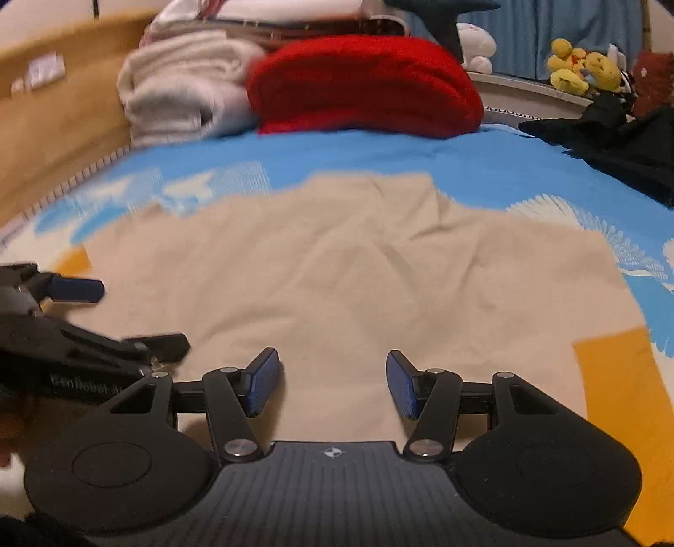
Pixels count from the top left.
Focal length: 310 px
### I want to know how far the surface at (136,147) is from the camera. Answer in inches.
36.0

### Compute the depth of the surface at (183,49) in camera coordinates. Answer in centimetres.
68.7

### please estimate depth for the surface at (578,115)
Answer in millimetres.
772

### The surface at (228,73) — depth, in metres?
0.704

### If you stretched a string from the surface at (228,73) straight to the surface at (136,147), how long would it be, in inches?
19.2

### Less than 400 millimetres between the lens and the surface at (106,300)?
Yes

